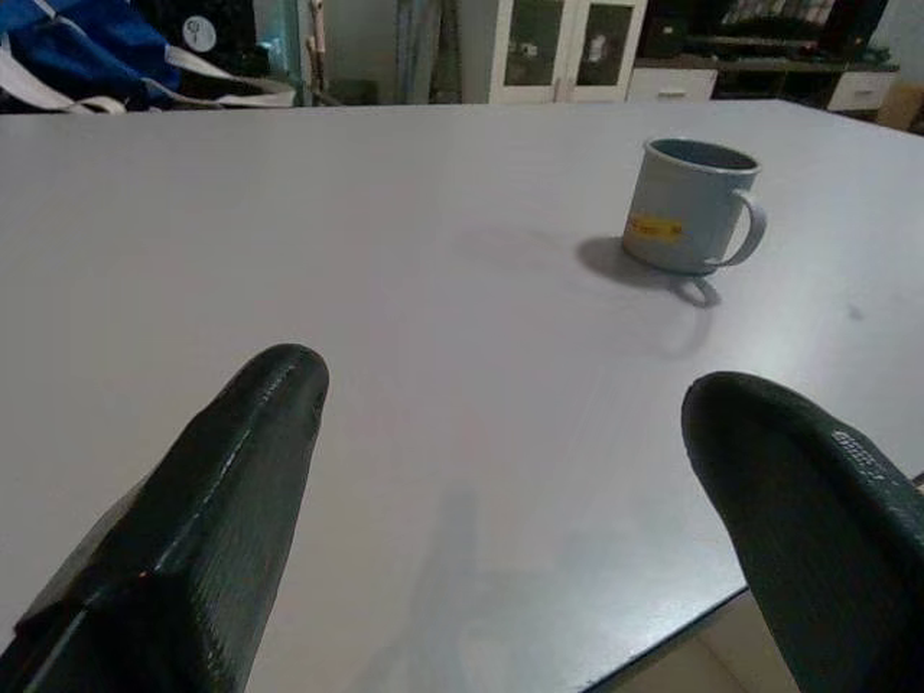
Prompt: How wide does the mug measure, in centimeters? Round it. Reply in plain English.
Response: Around 9 centimetres, I'd say.

